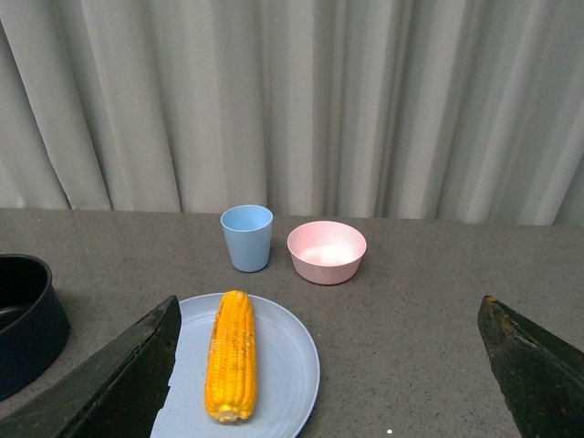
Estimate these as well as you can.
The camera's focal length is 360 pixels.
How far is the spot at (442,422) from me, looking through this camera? 35.5 cm
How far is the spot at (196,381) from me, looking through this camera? 39.1 cm
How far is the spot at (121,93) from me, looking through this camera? 60.2 cm
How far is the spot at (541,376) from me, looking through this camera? 7.7 cm
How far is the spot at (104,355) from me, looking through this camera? 7.5 cm
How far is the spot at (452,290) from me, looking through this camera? 52.1 cm
